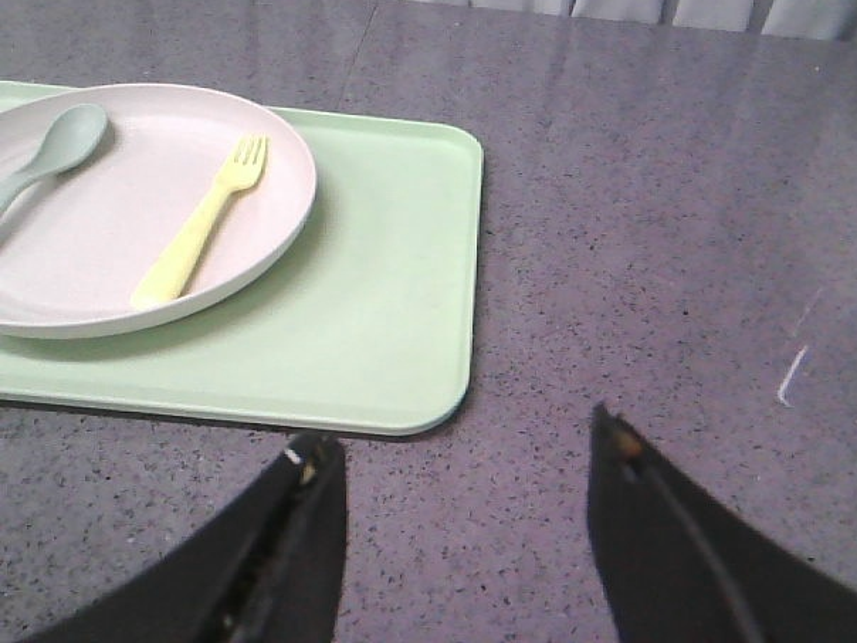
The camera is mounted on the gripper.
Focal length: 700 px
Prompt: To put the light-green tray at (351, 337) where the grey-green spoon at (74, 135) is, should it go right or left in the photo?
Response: Left.

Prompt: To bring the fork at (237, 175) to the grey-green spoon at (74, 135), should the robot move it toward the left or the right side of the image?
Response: Left.

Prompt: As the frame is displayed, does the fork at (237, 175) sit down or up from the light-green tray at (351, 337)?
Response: Up.

